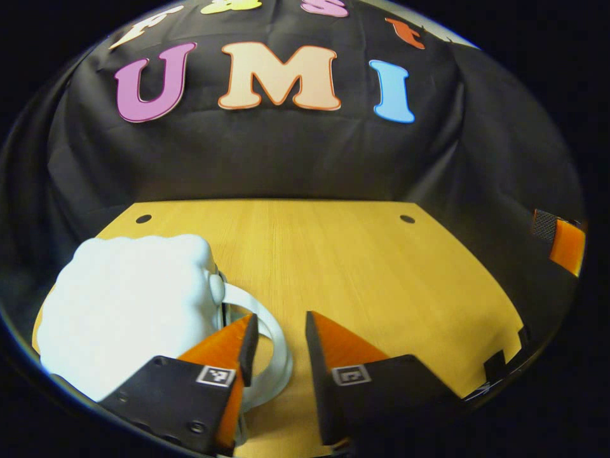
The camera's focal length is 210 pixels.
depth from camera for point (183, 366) Roughly 56 mm.
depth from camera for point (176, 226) Roughly 479 mm.
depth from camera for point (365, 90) Roughly 451 mm.
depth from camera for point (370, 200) Roughly 722 mm.
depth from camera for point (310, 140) Roughly 543 mm.
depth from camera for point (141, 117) Roughly 362 mm.
